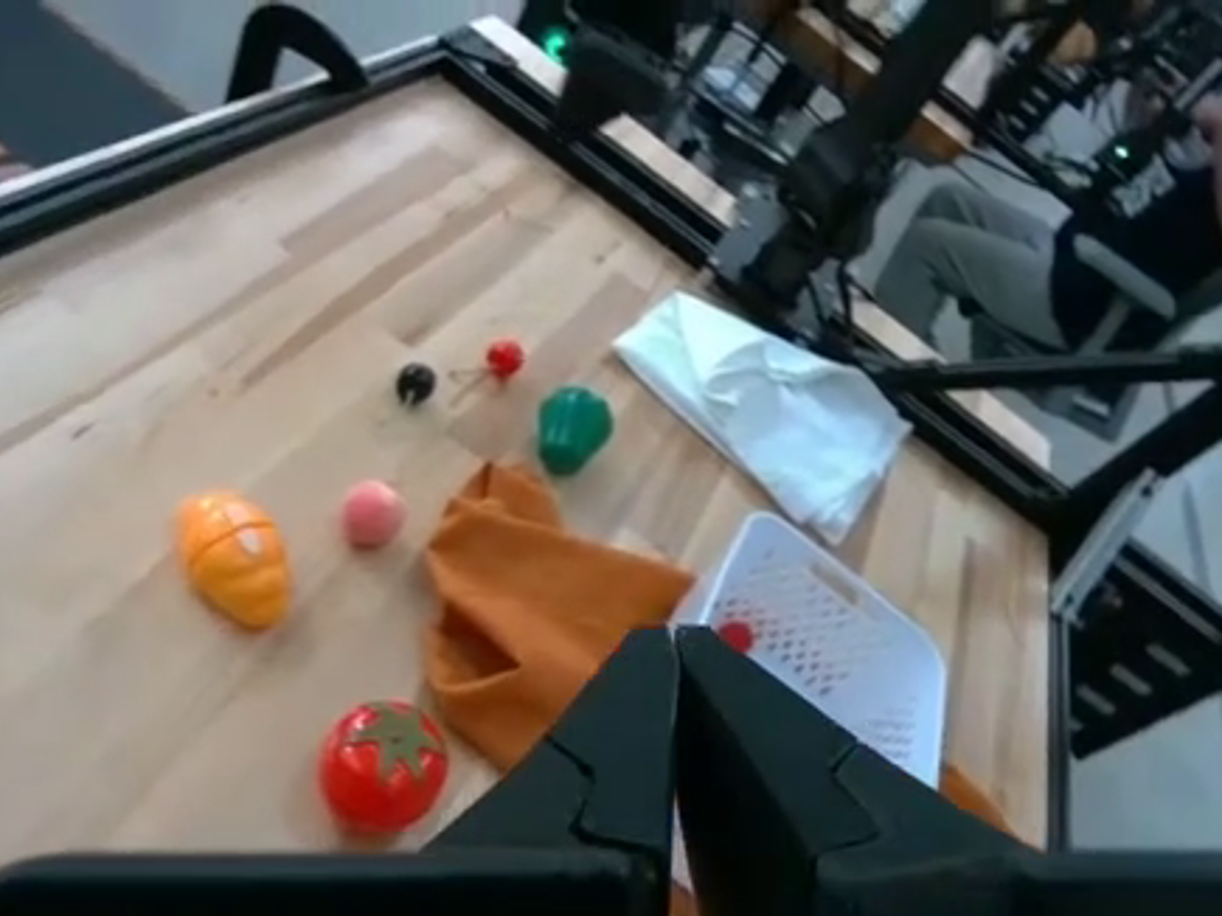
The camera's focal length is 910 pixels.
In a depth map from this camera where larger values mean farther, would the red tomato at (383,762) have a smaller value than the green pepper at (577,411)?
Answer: yes
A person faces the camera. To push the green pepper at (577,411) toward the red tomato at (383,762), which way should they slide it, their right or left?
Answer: right
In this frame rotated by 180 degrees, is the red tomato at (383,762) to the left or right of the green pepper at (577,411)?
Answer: right
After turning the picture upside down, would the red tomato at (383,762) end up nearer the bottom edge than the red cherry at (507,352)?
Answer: no
